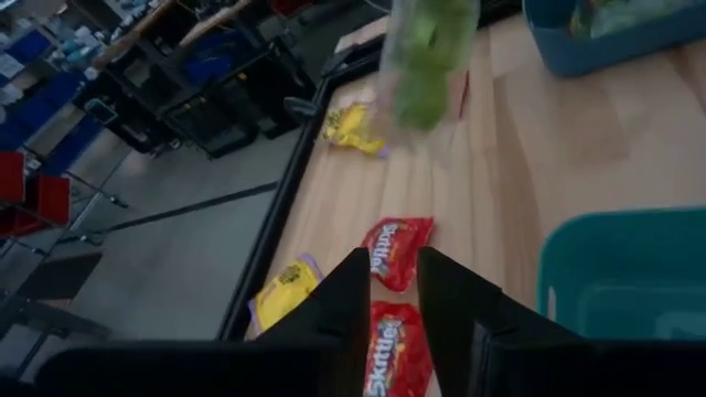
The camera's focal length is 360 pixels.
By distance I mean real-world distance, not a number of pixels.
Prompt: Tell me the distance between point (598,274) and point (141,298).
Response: Estimated: 8.4 feet.

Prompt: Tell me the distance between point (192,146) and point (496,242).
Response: Estimated: 11.9 feet.

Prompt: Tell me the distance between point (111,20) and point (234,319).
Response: Estimated: 13.3 feet.

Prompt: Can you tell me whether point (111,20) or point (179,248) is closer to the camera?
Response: That would be point (179,248).

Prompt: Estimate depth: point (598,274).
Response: 0.7 feet from the camera.

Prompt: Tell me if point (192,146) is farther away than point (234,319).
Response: Yep.

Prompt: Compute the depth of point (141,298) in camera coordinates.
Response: Roughly 7.3 feet from the viewpoint.

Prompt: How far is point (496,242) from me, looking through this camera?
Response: I'd say 0.9 feet.

